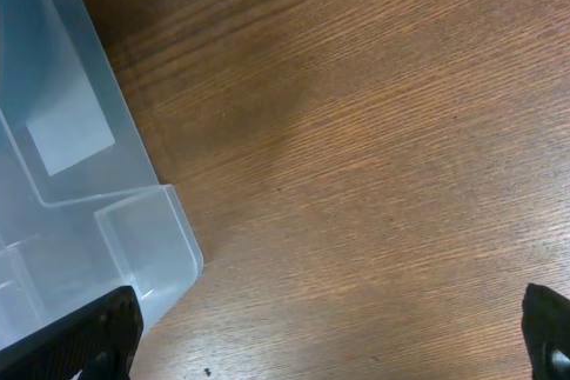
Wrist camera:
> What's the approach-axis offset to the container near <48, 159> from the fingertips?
The container near <48, 159> is 0.196 m ahead.
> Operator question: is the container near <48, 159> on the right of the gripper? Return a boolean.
False
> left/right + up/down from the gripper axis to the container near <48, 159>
Move the gripper 0.214 m left and 0.044 m down.
